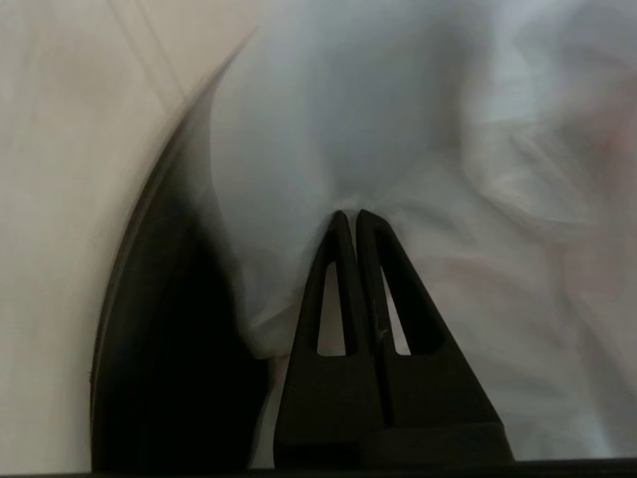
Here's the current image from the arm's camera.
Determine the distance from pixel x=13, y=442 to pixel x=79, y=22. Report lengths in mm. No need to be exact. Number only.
302

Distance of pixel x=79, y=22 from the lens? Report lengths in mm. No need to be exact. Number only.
290

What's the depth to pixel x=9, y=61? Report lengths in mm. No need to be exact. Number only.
283

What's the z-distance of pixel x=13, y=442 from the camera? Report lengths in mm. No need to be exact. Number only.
310

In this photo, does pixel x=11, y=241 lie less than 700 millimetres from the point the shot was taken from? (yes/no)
Yes.

